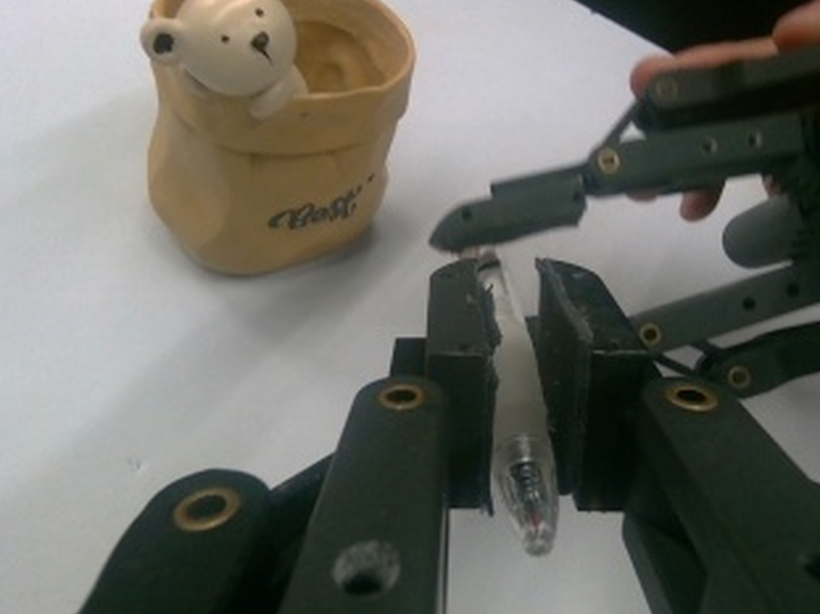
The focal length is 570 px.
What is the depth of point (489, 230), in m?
0.144
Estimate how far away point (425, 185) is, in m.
0.263
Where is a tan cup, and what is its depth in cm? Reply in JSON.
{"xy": [267, 188], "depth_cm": 17.4}
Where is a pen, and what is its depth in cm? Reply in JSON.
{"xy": [523, 467], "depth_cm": 8.2}
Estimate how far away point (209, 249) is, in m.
0.192
